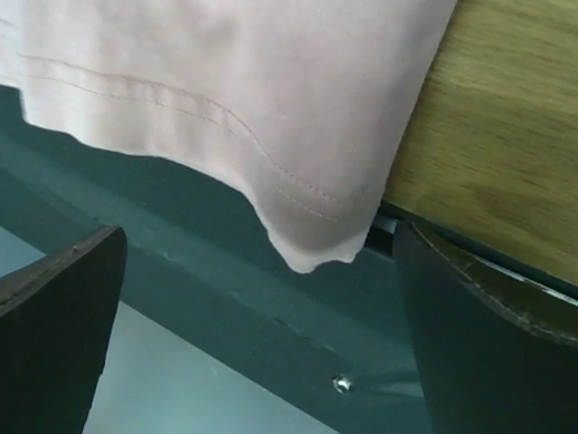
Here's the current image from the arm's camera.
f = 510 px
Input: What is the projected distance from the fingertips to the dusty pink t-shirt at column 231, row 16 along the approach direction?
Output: 5.0 centimetres forward.
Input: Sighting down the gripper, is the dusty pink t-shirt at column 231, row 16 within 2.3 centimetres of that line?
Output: no
